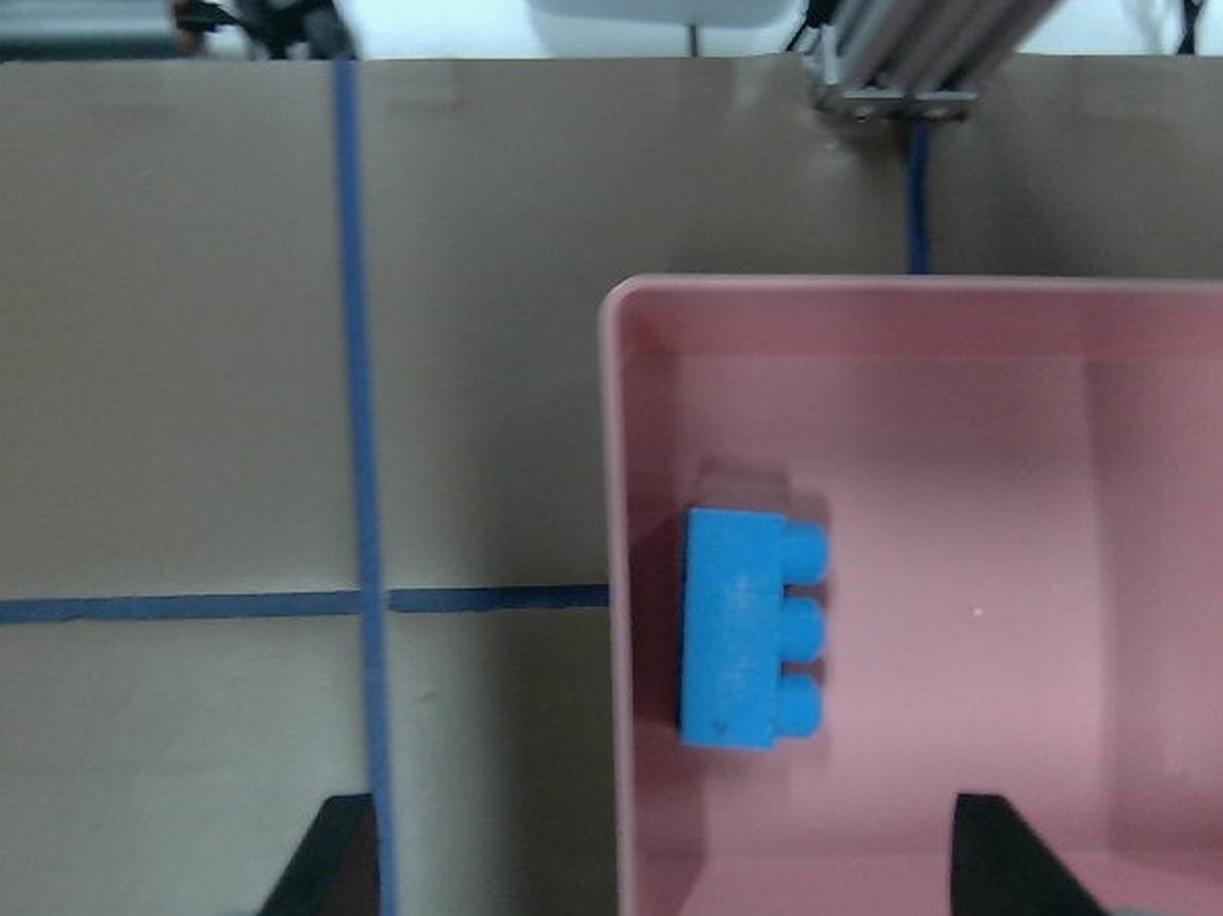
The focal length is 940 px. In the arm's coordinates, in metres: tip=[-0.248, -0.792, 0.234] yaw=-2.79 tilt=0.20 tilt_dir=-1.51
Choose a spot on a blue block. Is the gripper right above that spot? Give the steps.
Blue block: pixel (743, 627)
Spot straight below the gripper: (614, 683)
Offset right in the image ~ 0.056 m
Offset up in the image ~ 0.011 m
Image right, in the arm's axes = (cos(yaw), sin(yaw)) = (cos(-2.79), sin(-2.79)) = (-0.939, -0.344)
Image up, in the arm's axes = (-sin(yaw), cos(yaw)) = (0.344, -0.939)
Move = offset right * image right + offset up * image up = 0.056 * (-0.939, -0.344) + 0.011 * (0.344, -0.939) = (-0.049, -0.030) m
Target = tip + move = (-0.248, -0.792) + (-0.049, -0.030) = (-0.297, -0.822) m
Distance to move = sqrt((-0.049)**2 + (-0.030)**2) = 0.057 m
Lined up (within 0.02 m)? 0.057 >= 0.02, so no
